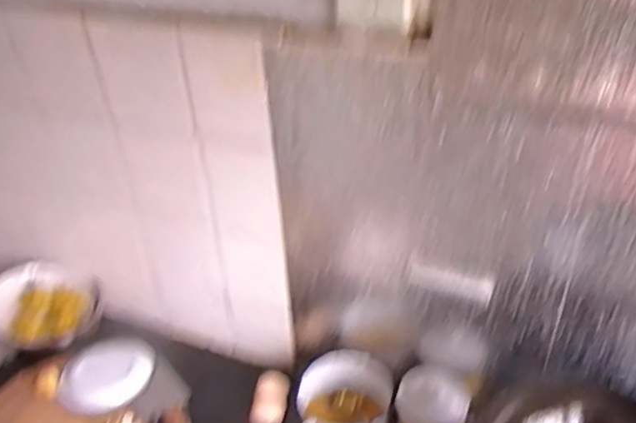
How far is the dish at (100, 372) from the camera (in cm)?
97.9
